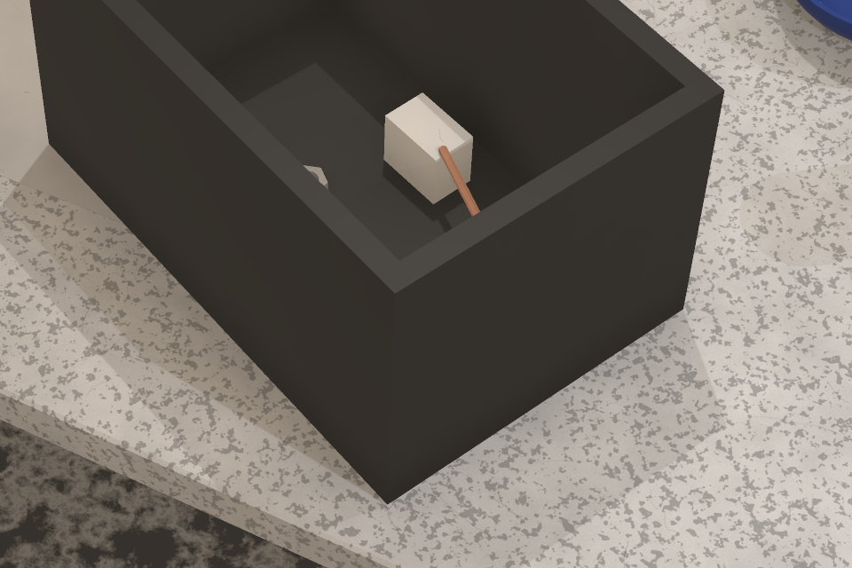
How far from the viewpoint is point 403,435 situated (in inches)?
46.01

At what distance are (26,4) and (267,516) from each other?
376 millimetres

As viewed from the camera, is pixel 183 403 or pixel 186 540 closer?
pixel 183 403

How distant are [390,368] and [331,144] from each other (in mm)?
259

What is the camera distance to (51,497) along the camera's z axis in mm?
2172

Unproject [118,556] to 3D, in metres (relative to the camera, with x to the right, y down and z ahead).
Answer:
(-0.269, 0.239, 2.136)

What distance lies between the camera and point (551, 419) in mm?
1242

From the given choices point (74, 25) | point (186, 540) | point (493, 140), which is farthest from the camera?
point (186, 540)

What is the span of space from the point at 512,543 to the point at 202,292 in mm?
213

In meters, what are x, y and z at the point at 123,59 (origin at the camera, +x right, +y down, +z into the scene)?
(-0.148, -0.110, 1.194)

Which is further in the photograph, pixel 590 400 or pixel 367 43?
pixel 367 43

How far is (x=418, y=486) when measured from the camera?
121.4 centimetres

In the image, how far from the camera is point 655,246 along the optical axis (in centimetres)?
121.6

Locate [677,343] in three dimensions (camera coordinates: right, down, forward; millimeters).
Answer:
(132, 31, 1275)

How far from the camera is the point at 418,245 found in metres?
1.31

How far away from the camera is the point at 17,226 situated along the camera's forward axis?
1309 mm

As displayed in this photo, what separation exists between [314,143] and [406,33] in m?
0.08

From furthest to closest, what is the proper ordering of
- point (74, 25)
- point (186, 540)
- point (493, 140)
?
point (186, 540)
point (493, 140)
point (74, 25)

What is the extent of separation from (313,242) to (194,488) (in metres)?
0.17

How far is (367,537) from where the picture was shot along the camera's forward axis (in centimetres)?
119.5

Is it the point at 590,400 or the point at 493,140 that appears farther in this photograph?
the point at 493,140

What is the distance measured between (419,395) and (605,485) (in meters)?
0.12

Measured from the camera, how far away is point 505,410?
1.23 m
